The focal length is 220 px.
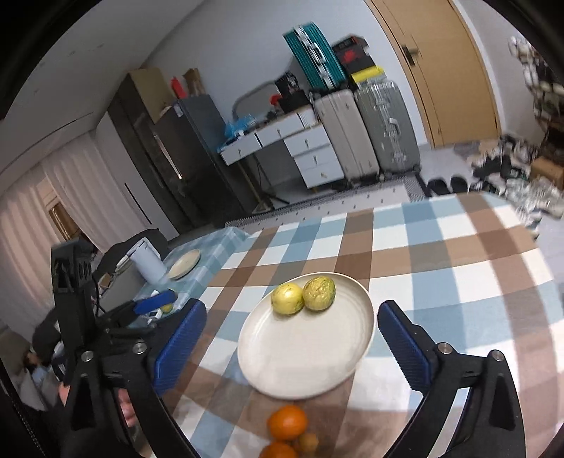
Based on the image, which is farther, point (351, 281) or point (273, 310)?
point (273, 310)

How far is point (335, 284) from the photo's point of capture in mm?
318

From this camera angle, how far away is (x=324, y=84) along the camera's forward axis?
1290mm

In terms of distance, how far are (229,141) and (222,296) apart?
1.767 meters

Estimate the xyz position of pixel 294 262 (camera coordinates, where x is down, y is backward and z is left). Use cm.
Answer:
(3.9, -44.2, -0.4)

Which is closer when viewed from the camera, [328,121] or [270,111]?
[328,121]

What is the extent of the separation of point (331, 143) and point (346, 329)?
1590 millimetres

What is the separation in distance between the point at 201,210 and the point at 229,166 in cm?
71.0

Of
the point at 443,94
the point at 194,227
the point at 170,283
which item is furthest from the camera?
the point at 194,227

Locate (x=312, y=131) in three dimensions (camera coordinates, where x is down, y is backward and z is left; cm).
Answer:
(-87.4, -152.1, -15.6)

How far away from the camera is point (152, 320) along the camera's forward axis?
666 millimetres

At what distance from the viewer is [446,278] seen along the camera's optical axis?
0.800 ft

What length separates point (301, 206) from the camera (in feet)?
6.073

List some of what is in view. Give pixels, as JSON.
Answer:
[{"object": "small brownish fruit", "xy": [307, 440]}]

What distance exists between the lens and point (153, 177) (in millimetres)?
2321

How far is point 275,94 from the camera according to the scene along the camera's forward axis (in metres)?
1.744

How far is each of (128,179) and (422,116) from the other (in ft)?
12.574

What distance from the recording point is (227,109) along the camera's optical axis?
1.991 m
